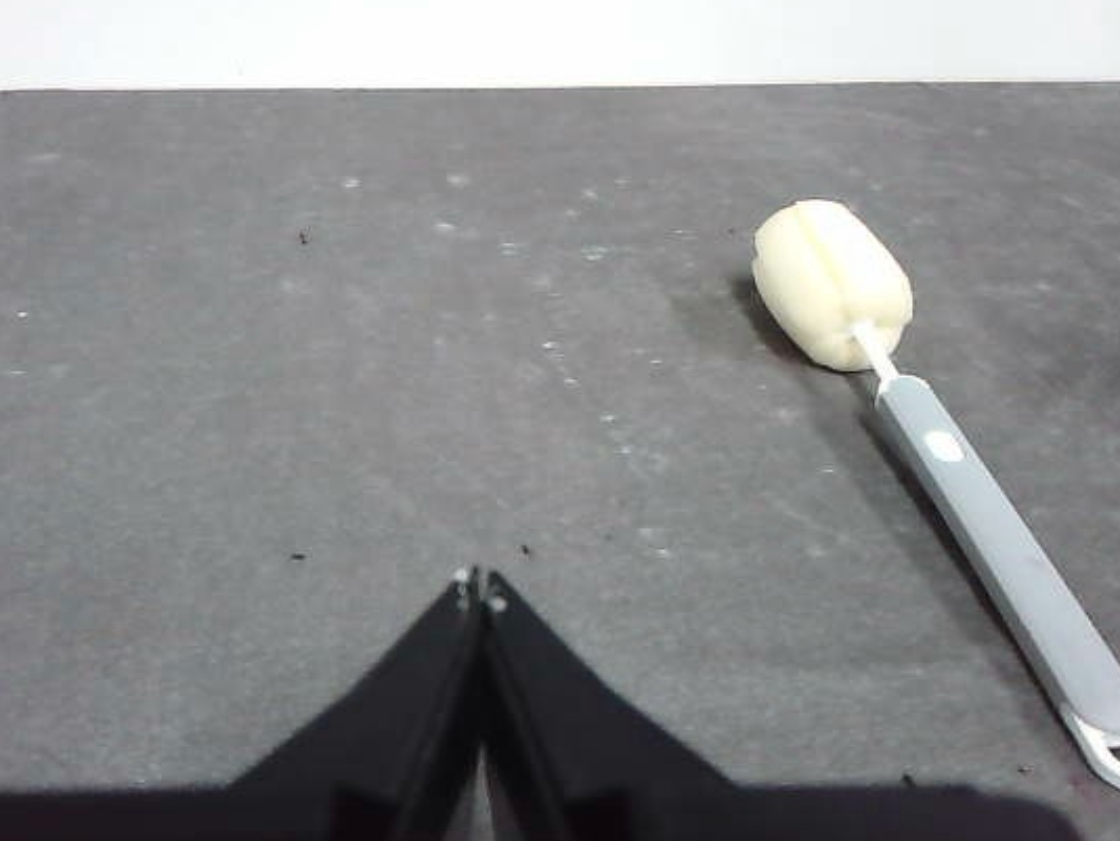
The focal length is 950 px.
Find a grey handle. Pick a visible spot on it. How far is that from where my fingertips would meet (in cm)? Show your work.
Where the fingertips would meet: pixel (478, 604), depth ≈ 13.3 cm
Grey handle: pixel (1053, 630), depth ≈ 26.7 cm
Forward = object depth − fingertip depth = 26.7 − 13.3 = 13.4 cm
Right of the fingertips ≈ 16.0 cm
Down from the fingertips ≈ 3.4 cm
Distance = √(forward² + right² + down²) = √(13.4² + 16.0² + 3.4²) = 21.1 cm
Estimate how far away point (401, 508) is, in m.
0.321
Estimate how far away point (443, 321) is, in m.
0.431
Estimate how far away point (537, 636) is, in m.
0.110
